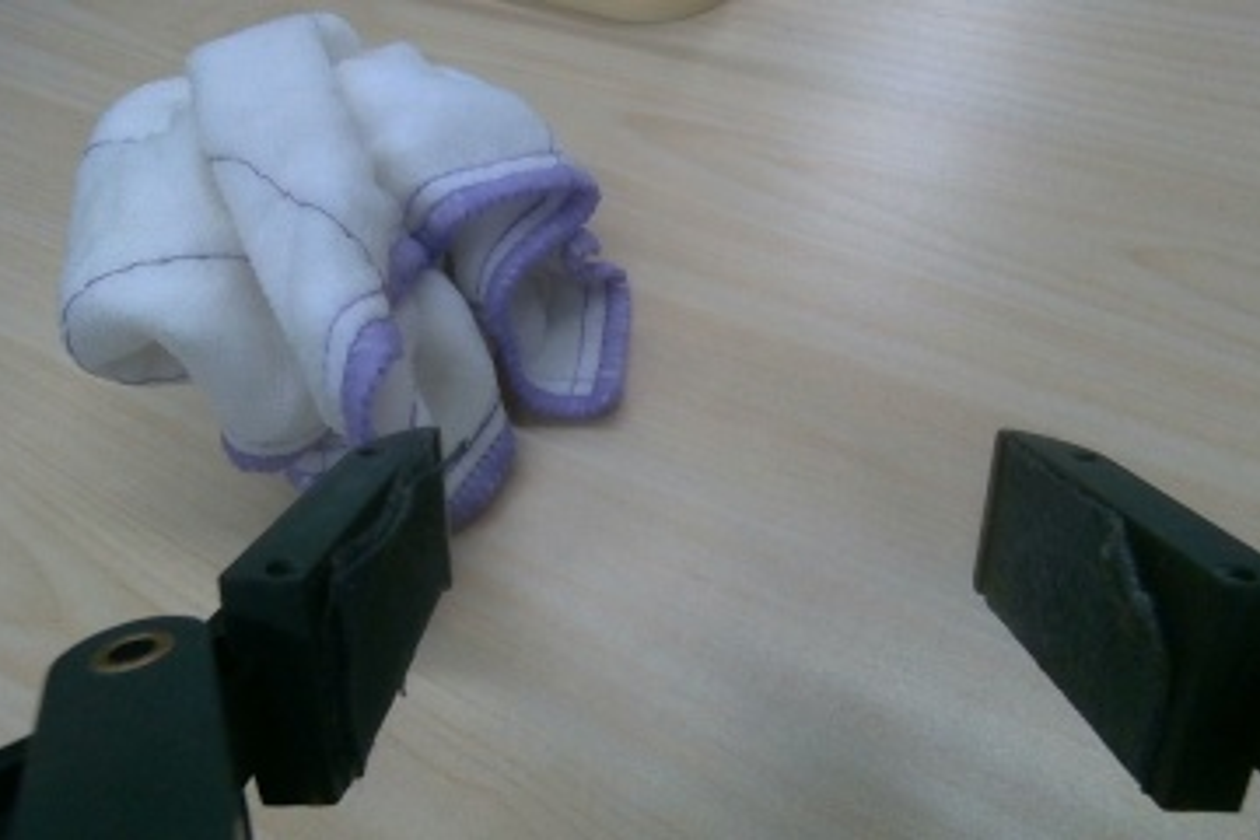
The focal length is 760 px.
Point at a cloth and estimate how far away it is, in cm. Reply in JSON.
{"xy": [337, 278], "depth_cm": 12.3}
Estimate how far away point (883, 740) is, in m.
0.134
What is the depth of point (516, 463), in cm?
17.0
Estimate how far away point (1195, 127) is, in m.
0.218
